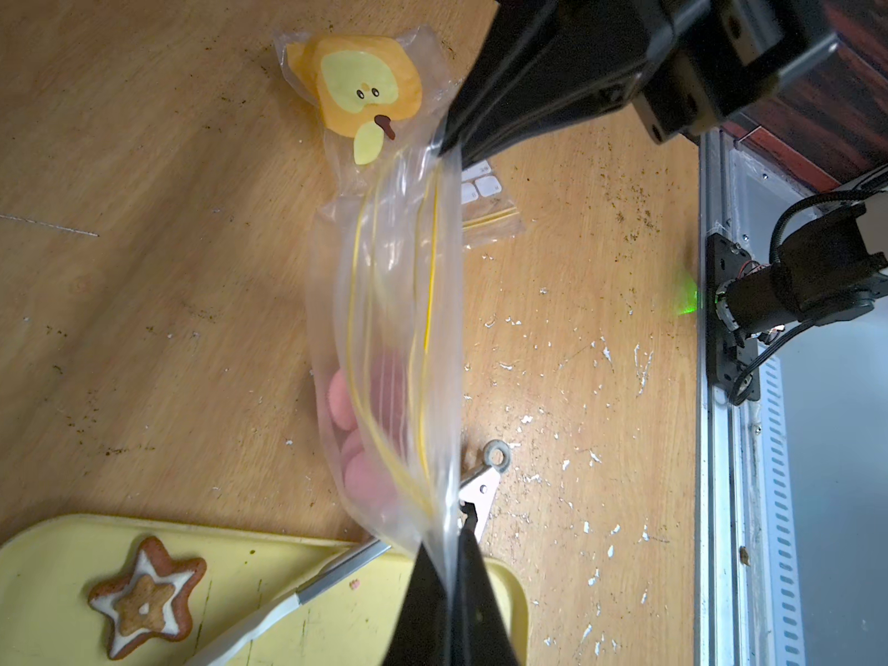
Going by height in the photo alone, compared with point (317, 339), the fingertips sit lower.
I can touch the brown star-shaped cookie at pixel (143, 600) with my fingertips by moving 16 centimetres to the left, 12 centimetres down and 5 centimetres forward.
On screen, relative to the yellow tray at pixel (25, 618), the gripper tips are higher.
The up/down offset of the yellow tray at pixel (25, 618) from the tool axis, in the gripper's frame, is 11 centimetres down.
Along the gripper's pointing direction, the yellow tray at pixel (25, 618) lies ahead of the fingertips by 4 centimetres.
